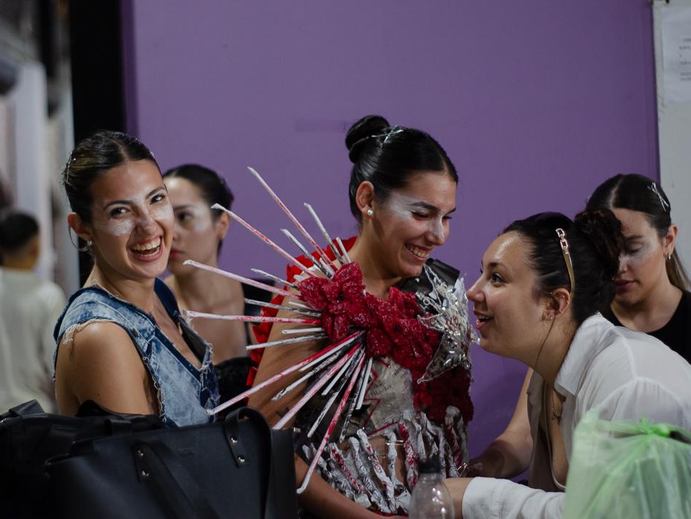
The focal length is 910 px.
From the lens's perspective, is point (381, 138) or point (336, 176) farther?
point (336, 176)

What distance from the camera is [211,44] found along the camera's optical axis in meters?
3.21

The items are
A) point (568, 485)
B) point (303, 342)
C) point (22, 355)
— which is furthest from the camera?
point (22, 355)

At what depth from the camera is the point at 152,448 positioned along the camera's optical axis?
1755 mm

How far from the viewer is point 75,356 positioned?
1992 millimetres

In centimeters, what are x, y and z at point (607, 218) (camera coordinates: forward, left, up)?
(222, -64, 10)

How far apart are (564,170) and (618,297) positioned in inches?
22.0

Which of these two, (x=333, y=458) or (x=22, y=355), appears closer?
(x=333, y=458)

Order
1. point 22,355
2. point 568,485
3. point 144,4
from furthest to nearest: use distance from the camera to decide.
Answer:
point 22,355 > point 144,4 > point 568,485

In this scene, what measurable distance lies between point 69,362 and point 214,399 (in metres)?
0.46

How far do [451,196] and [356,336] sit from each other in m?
0.47

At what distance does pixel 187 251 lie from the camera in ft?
10.5

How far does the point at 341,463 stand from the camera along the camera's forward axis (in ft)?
7.54

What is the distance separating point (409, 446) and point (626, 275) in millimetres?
924

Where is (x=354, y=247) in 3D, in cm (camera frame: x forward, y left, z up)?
(254, -3, 3)

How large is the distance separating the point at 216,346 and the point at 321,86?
100 centimetres

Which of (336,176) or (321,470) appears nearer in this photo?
(321,470)

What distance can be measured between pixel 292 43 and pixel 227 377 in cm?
119

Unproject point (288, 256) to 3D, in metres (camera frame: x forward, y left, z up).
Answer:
(2.29, 0.14, 0.01)

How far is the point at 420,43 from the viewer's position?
10.5 ft

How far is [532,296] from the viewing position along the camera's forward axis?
2202mm

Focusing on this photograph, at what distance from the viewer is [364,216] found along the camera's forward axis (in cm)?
247

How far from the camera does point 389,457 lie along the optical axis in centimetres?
231
